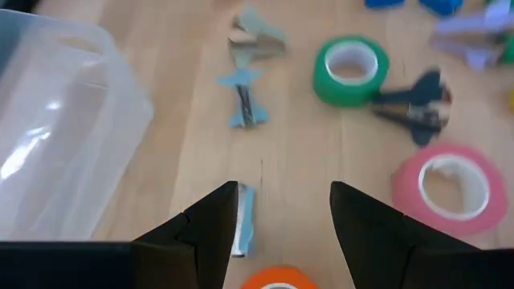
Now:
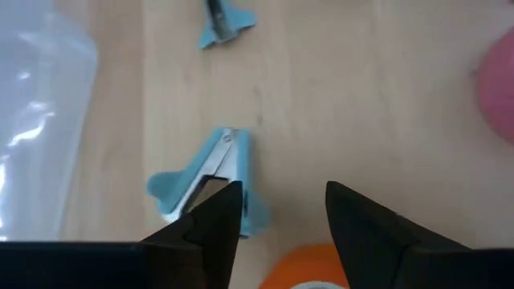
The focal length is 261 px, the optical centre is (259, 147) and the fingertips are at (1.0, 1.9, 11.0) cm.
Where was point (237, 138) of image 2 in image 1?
[246, 192]
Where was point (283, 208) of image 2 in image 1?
[270, 241]
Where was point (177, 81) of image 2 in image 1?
[210, 144]
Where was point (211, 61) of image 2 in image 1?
[236, 136]
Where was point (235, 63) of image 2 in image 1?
[252, 141]
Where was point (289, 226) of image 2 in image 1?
[273, 254]
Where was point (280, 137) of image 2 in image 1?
[274, 196]
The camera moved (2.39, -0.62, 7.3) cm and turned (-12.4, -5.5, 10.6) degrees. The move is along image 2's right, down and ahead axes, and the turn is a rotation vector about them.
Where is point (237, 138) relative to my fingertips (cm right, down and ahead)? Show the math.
Same point in image 1: (246, 192)
Lens distortion: small
Corrected for the turn = (246, 192) rotated by (12.4, 5.5, -10.6) degrees = (274, 135)
Shift in x = 274 - 237 = 37 px
Pixels from centre = 274 - 259 = 15 px
Depth = (focal length * move right - pixels from centre * move ahead) / shift = (261 * 2.39 - 15 * 7.3) / 37 = (623.79 - 109.5) / 37 = 514.29 / 37 = 13.9 cm
Right of the camera = (x - centre x) * depth / focal length = (237 - 259) * 13.9 / 261 = -1.2 cm
Down from the camera = (y - centre y) * depth / focal length = (138 - 147) * 13.9 / 261 = -0.5 cm
From the fingertips = (right, down, depth) - fingertips = (-1.2, -0.5, 13.9) - (1.0, 1.9, 11.0) = (-2.2, -2.4, 2.9) cm
Between the fingers? no
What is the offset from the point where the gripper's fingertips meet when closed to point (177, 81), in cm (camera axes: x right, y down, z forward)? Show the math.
Same point in image 1: (210, 144)
Lens distortion: small
Corrected for the turn = (210, 144) rotated by (12.4, 5.5, -10.6) degrees = (230, 94)
Shift in x = 230 - 177 = 53 px
Pixels from centre = 230 - 259 = -29 px
Depth = (focal length * move right - pixels from centre * move ahead) / shift = (261 * 2.39 - (-29) * 7.3) / 53 = (623.79 - (-211.7)) / 53 = 835.49 / 53 = 15.8 cm
Right of the camera = (x - centre x) * depth / focal length = (177 - 259) * 15.8 / 261 = -5.0 cm
Down from the camera = (y - centre y) * depth / focal length = (81 - 147) * 15.8 / 261 = -4.0 cm
From the fingertips = (right, down, depth) - fingertips = (-5.0, -4.0, 15.8) - (1.0, 1.9, 11.0) = (-6.0, -5.9, 4.8) cm
Between the fingers? no
